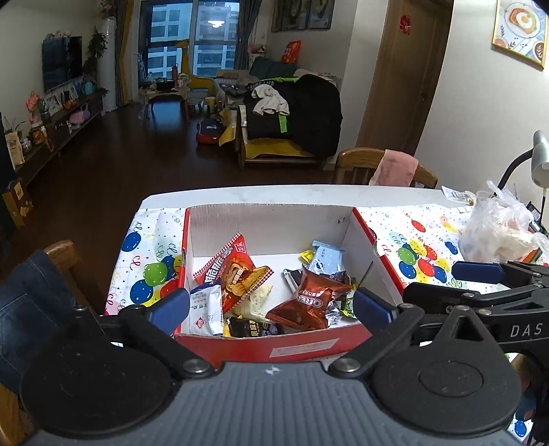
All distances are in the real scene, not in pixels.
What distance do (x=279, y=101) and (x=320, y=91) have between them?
14.23 inches

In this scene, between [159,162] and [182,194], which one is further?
[159,162]

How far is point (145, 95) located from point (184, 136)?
85.6 centimetres

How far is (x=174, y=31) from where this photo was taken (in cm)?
340.2

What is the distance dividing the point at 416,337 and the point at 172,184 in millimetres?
2066

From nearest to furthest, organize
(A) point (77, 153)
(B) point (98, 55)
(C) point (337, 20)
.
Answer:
1. (C) point (337, 20)
2. (A) point (77, 153)
3. (B) point (98, 55)

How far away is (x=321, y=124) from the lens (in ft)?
6.305

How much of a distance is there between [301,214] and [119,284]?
0.327 m

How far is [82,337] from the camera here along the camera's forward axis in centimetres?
6.4

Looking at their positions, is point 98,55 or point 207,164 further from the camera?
point 98,55

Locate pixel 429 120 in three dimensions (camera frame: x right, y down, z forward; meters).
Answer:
(0.863, -0.588, 1.120)

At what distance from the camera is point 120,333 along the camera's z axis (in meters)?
0.079

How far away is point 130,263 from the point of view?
40.3cm

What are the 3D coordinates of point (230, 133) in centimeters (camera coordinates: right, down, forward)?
(-33.6, -78.0, 200.2)

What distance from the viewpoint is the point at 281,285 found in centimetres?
41.7

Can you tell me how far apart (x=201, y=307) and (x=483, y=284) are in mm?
616

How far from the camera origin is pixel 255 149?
6.645 ft

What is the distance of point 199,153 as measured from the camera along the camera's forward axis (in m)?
2.368

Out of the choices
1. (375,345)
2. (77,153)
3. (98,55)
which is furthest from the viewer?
(98,55)

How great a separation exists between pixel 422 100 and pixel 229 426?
3.000m

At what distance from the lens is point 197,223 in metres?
0.393

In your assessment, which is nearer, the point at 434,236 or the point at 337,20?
the point at 434,236

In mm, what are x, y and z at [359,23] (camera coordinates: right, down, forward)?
(726, -1689, 1512)
